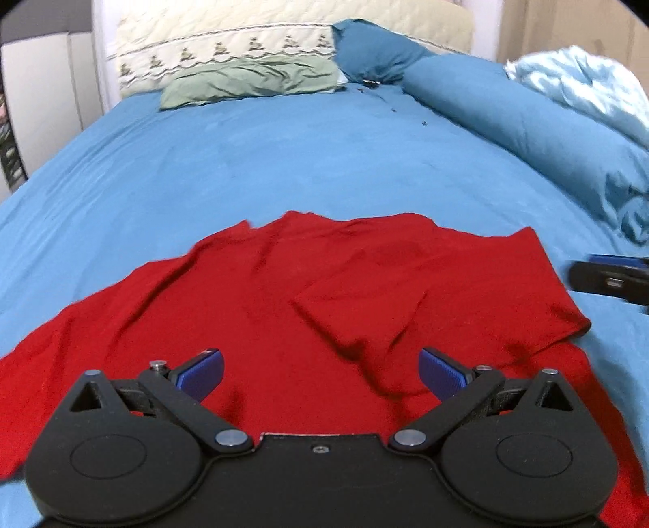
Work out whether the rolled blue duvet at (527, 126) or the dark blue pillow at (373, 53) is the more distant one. the dark blue pillow
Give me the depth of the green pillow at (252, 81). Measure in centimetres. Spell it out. eighty-three centimetres
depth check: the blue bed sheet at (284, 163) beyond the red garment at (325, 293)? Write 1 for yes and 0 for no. 1
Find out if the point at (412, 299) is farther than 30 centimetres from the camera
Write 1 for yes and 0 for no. 0
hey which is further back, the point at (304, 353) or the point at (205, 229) the point at (205, 229)
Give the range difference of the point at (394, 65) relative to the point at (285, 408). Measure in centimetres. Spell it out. eighty-five centimetres
